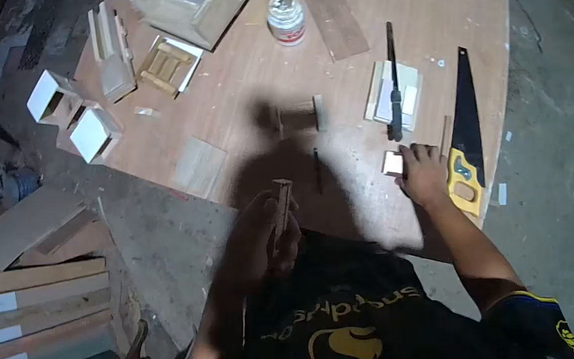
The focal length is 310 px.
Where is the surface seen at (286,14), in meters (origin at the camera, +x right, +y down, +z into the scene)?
(-0.002, -0.338, 0.579)

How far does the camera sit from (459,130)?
663 millimetres

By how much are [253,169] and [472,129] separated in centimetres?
54.4

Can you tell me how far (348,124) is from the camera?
68.9 centimetres

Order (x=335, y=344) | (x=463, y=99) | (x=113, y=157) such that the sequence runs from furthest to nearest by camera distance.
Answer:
1. (x=113, y=157)
2. (x=463, y=99)
3. (x=335, y=344)

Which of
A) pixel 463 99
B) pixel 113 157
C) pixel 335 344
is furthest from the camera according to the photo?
pixel 113 157

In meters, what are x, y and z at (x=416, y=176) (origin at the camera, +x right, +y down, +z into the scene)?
(0.257, -0.004, 0.584)

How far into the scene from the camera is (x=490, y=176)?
2.171ft

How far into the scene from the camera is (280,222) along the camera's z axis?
0.352 m

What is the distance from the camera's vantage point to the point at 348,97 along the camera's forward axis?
68.9 cm

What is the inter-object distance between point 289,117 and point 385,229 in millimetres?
341

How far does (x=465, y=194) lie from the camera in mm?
657

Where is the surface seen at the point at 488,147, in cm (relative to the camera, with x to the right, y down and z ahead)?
(49.7, -7.6, 65.4)

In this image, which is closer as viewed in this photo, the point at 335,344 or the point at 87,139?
the point at 335,344

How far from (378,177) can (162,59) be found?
59.3 cm

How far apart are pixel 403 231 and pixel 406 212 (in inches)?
1.80

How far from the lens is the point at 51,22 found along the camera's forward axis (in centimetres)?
170.1

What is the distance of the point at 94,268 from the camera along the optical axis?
1463 millimetres

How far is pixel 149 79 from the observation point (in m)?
0.691

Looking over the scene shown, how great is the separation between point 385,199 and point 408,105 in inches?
8.58

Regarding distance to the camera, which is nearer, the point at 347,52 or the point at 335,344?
the point at 335,344

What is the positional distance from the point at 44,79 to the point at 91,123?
0.593 feet
